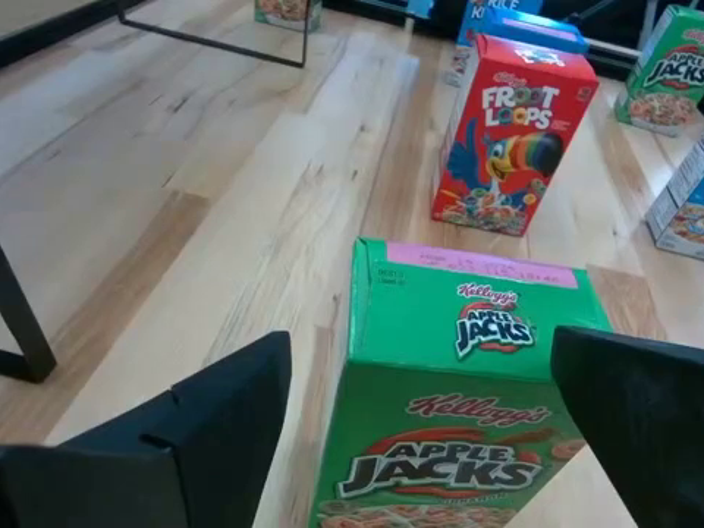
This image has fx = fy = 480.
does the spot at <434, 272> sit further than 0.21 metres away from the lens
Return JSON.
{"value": false}
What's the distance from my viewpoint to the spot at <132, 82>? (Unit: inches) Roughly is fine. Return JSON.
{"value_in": 17}
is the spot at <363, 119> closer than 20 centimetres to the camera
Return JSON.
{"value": false}
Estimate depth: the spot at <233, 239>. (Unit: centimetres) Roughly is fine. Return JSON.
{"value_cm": 31}
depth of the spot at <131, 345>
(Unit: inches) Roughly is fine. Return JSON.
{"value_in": 9}
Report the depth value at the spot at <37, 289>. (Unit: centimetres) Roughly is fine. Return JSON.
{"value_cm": 26}
